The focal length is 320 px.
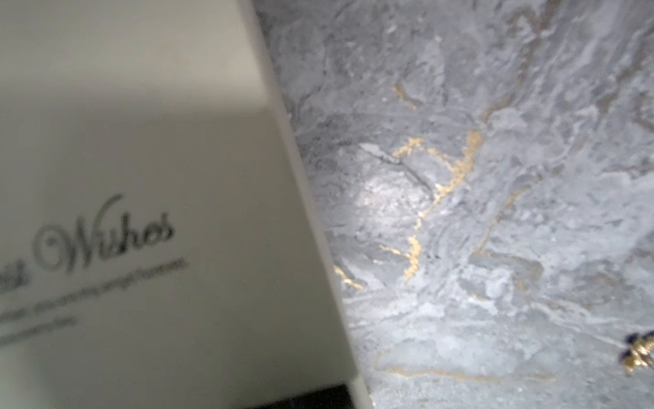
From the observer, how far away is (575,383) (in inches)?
5.48

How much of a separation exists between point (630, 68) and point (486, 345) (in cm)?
8.8

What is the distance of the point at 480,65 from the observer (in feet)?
0.25

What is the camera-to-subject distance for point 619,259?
0.11 meters

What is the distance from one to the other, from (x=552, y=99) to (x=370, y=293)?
6.9 centimetres

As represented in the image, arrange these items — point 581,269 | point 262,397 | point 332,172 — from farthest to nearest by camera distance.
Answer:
1. point 581,269
2. point 332,172
3. point 262,397

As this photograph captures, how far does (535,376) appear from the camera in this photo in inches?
5.28

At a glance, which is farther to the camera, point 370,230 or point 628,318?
point 628,318

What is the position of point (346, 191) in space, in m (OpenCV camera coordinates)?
(0.005, -0.004, 0.087)

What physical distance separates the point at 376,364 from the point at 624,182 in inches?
3.57

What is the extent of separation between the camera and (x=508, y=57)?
0.08m

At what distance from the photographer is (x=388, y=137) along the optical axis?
0.08m

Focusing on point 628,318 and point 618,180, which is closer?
point 618,180

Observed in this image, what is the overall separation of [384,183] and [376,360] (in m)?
0.07

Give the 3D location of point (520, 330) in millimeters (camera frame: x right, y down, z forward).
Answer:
(65, 40, 121)

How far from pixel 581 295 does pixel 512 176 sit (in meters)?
0.05

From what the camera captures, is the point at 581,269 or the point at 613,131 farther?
the point at 581,269

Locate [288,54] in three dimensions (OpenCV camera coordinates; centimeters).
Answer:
(-0.9, -3.2, 6.8)

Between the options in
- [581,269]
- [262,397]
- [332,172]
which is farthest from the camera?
[581,269]

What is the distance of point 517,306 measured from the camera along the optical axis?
116 millimetres

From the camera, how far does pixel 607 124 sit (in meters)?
0.09

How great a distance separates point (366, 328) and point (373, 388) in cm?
2.9

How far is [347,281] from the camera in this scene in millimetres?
101
